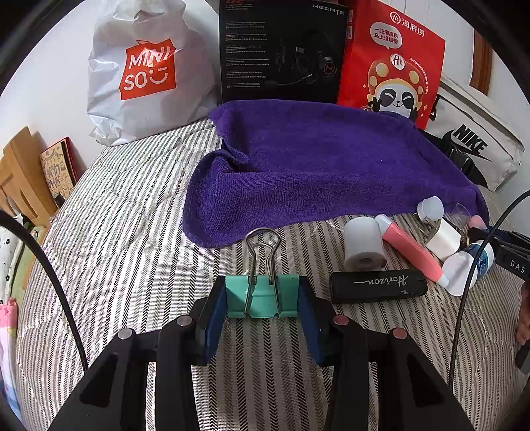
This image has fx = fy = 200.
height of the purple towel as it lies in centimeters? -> 3.9
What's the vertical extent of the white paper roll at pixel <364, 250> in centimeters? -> 2.6
